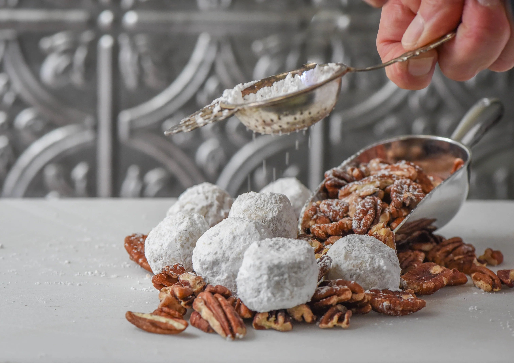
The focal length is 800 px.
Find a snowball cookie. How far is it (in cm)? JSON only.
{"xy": [225, 250], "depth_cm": 35.3}
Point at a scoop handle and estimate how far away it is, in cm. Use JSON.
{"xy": [478, 121], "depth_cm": 49.6}
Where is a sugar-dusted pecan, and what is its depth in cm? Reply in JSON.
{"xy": [156, 323], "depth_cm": 32.9}
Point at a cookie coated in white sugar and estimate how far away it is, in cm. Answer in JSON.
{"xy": [277, 274], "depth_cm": 32.9}
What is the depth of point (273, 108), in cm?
37.2
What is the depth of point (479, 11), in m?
0.377
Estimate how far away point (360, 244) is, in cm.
36.4
